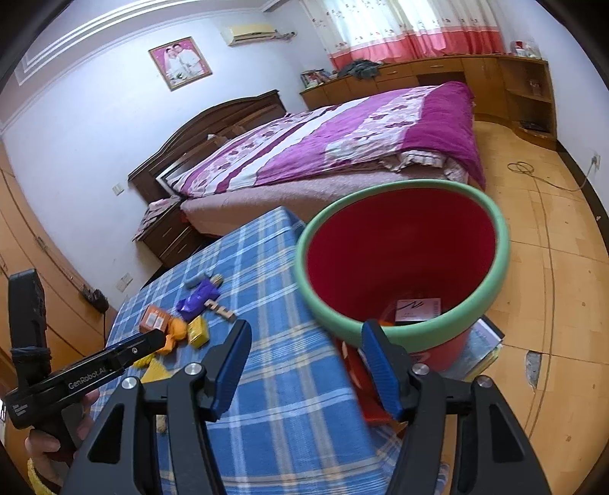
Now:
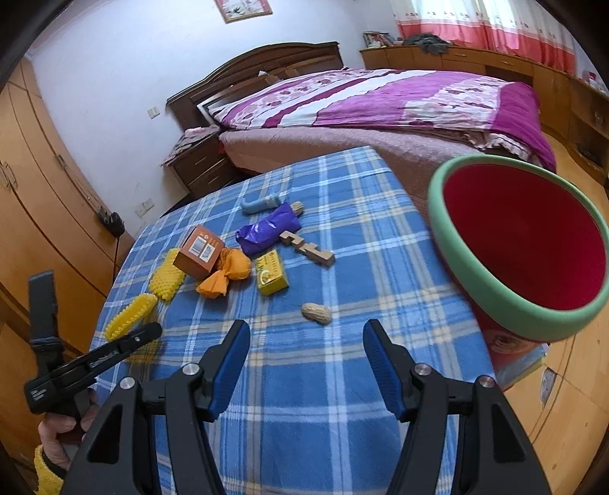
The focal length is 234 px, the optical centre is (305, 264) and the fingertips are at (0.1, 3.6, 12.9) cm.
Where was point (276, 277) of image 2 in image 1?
[198, 335]
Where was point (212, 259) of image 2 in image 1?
[162, 327]
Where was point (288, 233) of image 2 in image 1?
[210, 301]
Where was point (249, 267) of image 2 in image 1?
[185, 329]
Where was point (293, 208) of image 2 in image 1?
[213, 280]
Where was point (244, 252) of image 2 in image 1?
[183, 319]
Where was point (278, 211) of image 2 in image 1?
[201, 286]
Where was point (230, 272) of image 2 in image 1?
[174, 335]
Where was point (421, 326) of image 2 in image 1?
[287, 356]
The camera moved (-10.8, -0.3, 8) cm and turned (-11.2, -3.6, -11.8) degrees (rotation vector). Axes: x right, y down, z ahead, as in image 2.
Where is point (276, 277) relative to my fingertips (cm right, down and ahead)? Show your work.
Same point in image 1: (198, 335)
Lens distortion: too large to triangulate
Estimated depth ≈ 21.8 cm
Right of the camera = (x - centre x) * depth / focal length = (276 - 305) * 21.8 / 234 = -2.7 cm
Down from the camera = (y - centre y) * depth / focal length = (277 - 264) * 21.8 / 234 = 1.2 cm
Offset = (right, down, depth) - fingertips = (-2.7, 1.2, 21.8) - (0.1, 3.6, 12.9) = (-2.8, -2.4, 8.9) cm
Between the fingers? no
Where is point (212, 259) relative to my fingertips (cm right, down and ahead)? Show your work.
Same point in image 1: (162, 327)
Lens distortion: too large to triangulate
Estimated depth ≈ 25.2 cm
Right of the camera ≈ -10.6 cm
Down from the camera ≈ -0.6 cm
Offset = (right, down, depth) - fingertips = (-10.6, -0.6, 25.2) - (0.1, 3.6, 12.9) = (-10.7, -4.2, 12.3) cm
Between the fingers? no
